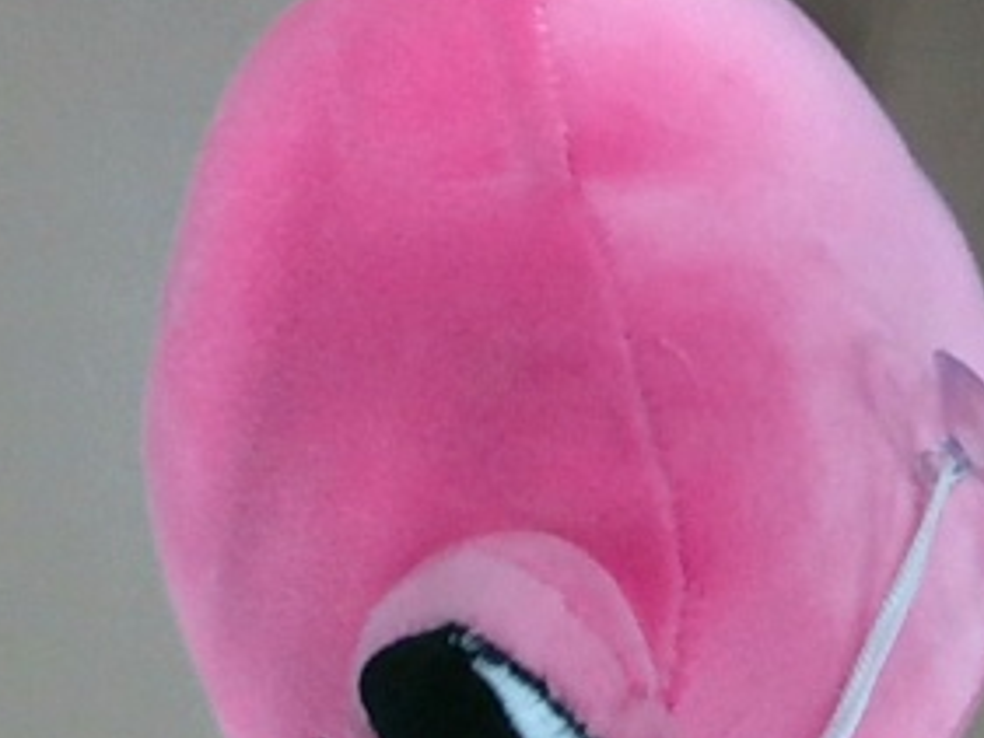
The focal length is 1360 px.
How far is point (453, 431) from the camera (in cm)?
18.3
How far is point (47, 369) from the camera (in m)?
0.591
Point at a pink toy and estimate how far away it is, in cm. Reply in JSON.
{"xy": [590, 456], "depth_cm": 18.5}
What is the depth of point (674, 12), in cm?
21.5
